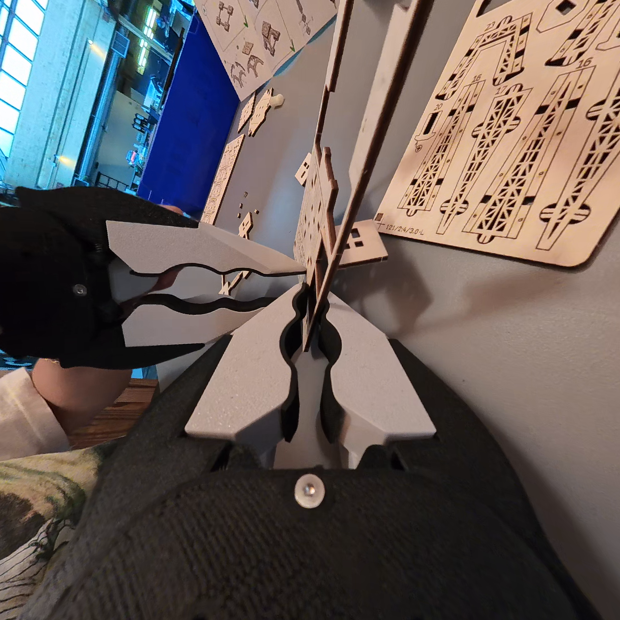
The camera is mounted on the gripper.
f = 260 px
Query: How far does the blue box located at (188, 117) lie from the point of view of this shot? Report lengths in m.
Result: The blue box located at (188, 117) sits about 0.439 m away.
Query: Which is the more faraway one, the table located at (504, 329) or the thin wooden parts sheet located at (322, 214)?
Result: It would be the thin wooden parts sheet.
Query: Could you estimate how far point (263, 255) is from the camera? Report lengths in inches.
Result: About 5.8 in.
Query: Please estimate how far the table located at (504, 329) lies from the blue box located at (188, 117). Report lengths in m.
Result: Somewhere around 0.553 m.
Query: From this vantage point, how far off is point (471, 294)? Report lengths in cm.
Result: Roughly 10.0 cm.
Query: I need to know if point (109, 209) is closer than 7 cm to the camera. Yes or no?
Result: no
